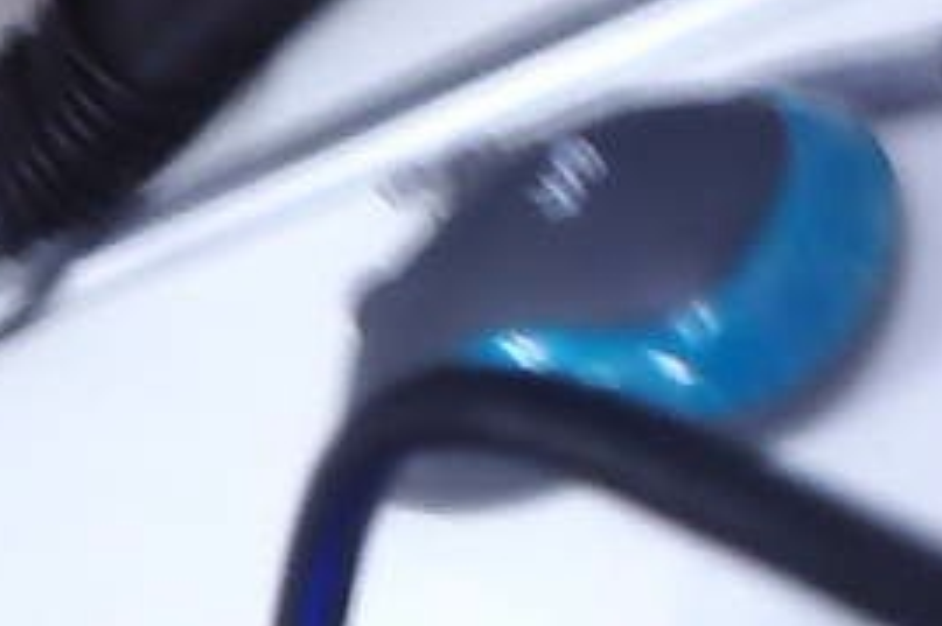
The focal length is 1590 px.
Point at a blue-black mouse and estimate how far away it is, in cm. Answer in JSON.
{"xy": [684, 257], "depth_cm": 20.5}
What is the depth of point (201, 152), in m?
0.405
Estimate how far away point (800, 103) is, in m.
0.218
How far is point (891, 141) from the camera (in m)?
0.240
